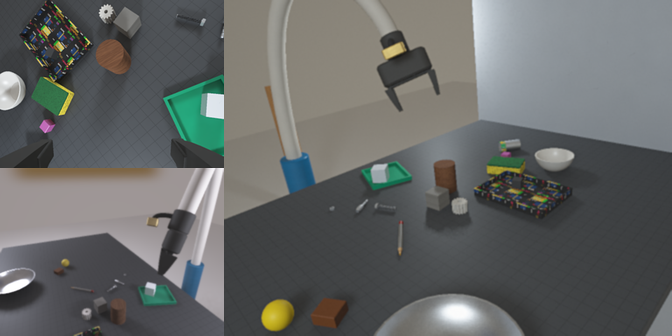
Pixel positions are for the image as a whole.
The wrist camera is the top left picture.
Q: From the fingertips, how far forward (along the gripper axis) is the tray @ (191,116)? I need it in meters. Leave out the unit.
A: 0.15
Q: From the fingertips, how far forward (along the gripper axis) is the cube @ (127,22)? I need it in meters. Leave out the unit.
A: 0.20
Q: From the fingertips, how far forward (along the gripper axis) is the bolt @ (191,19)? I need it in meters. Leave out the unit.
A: 0.19
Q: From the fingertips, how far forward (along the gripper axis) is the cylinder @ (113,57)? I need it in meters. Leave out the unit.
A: 0.16
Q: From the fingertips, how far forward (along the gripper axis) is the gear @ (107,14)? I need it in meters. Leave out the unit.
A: 0.24
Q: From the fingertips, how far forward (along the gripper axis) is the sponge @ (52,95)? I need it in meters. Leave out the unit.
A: 0.23
